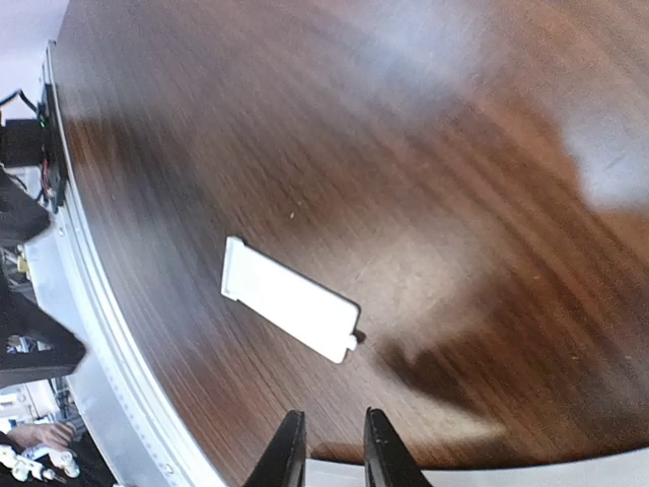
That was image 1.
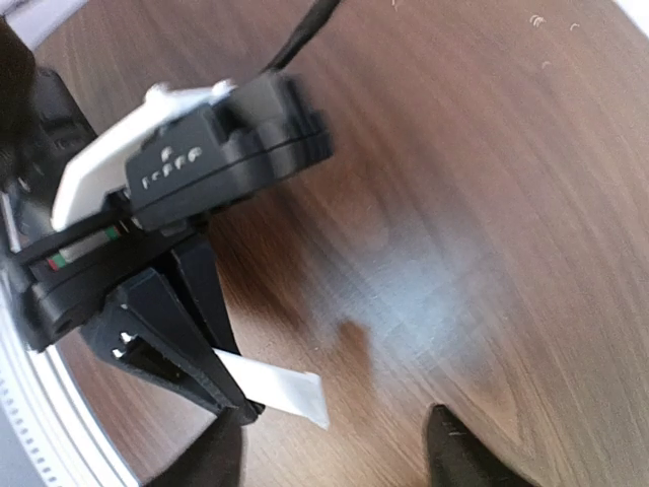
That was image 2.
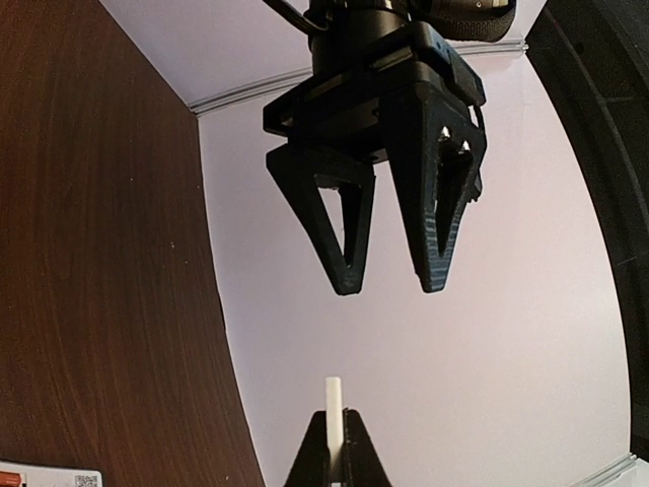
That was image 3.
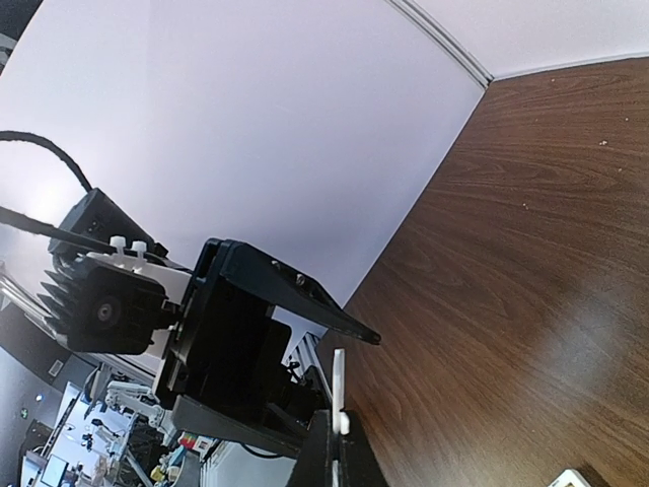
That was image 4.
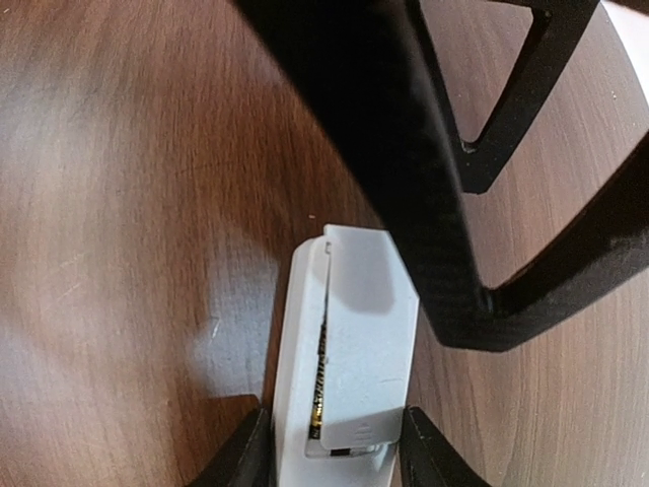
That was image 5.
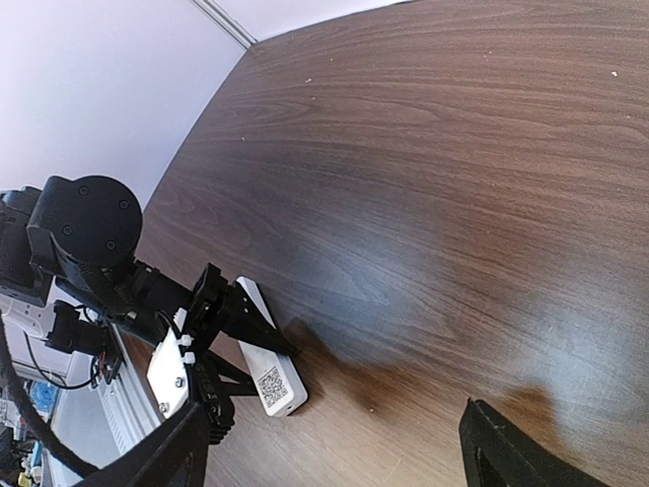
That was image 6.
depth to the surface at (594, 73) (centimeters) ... 22
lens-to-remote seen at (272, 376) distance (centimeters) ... 27
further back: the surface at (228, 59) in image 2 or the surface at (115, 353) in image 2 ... surface at (228, 59) in image 2
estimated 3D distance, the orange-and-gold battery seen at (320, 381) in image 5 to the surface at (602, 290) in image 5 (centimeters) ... 7
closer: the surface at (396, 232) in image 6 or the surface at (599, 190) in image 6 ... surface at (599, 190) in image 6
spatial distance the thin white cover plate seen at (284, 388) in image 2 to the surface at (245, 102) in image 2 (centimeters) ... 9
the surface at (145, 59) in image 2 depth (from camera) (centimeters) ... 25
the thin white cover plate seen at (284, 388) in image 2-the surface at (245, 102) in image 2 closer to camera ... surface at (245, 102) in image 2
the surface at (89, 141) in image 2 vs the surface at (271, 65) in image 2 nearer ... surface at (89, 141) in image 2
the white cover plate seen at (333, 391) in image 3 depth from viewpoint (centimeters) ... 9
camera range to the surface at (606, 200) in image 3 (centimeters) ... 193
